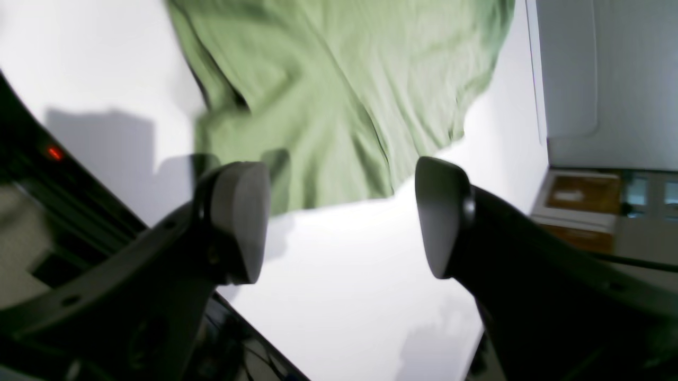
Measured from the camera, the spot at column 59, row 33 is 13 centimeters away.
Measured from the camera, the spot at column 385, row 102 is 30 centimeters away.
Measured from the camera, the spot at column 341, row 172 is 27 centimeters away.
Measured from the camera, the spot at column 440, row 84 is 37 centimeters away.
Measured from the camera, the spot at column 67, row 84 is 14 centimeters away.
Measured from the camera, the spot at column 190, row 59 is 17 centimeters away.
